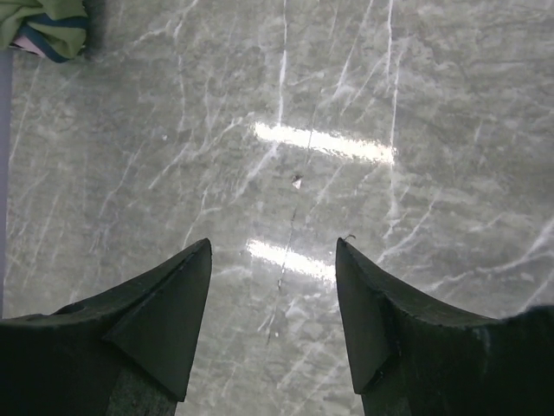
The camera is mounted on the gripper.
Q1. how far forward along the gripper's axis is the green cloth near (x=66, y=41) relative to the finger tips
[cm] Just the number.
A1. 32.6

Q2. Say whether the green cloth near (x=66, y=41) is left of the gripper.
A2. Yes.

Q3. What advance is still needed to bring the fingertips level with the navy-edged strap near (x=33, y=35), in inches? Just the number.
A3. 13.0

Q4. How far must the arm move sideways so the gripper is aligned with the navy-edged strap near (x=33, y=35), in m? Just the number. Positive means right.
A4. -0.297

